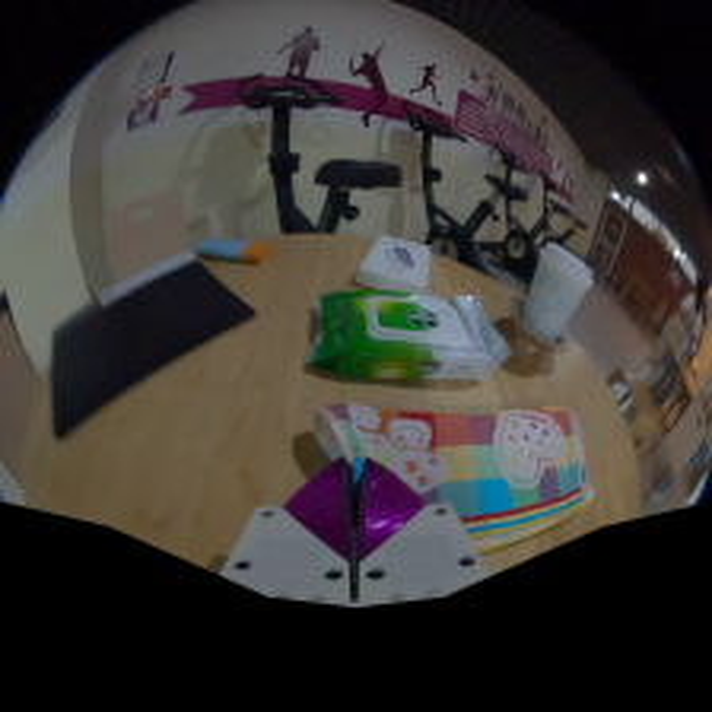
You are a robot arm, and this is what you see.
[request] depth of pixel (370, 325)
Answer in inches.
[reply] 11.2 inches
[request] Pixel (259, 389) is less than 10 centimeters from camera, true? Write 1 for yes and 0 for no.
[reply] 0
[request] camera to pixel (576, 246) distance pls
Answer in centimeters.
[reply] 463.1 centimeters
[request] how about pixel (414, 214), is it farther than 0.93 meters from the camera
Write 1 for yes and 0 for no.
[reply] 1
